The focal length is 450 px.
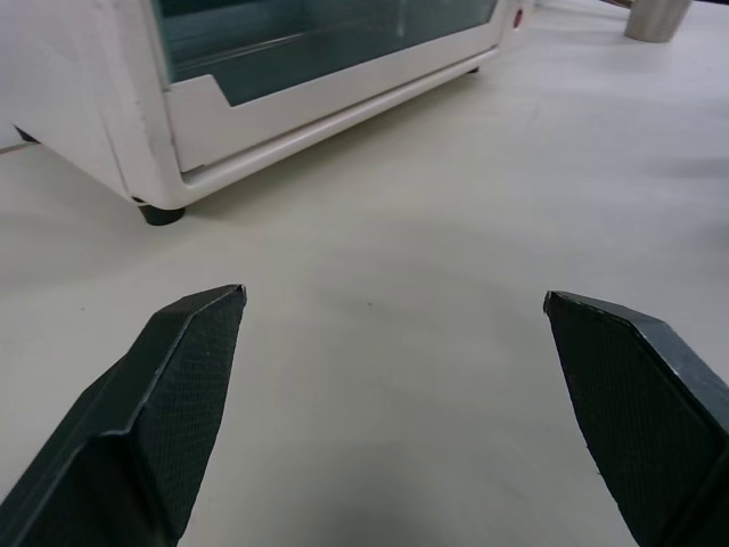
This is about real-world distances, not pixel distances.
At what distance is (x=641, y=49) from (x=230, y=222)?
19.78 inches

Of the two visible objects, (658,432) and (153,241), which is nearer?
(658,432)

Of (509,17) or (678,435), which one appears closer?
(678,435)

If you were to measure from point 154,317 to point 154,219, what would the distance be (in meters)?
0.169

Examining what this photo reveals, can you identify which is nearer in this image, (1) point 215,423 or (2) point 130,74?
(1) point 215,423

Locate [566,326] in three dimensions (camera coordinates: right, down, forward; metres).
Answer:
(0.042, 0.011, 0.094)

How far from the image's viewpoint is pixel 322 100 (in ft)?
0.777

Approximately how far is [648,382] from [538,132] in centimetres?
29.2

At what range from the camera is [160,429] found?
6.2cm

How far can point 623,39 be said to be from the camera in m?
0.516

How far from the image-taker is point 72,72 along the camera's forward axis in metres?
0.178

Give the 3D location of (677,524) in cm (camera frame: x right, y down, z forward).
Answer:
(4.3, 3.5, 6.1)

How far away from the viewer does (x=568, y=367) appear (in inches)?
3.60

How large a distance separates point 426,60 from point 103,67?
0.197 m

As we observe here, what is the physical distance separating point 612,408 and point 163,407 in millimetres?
72

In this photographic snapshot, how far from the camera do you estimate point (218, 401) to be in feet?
0.274

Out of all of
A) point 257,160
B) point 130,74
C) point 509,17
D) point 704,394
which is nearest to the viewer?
point 704,394

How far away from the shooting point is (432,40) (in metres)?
0.284

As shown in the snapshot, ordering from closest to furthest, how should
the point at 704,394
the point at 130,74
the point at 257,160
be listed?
the point at 704,394
the point at 130,74
the point at 257,160

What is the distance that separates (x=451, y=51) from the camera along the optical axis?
307 millimetres

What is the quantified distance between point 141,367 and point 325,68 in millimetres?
205

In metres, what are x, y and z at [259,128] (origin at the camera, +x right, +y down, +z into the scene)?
(-0.050, -0.070, 0.213)

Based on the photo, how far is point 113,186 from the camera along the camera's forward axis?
0.211 meters
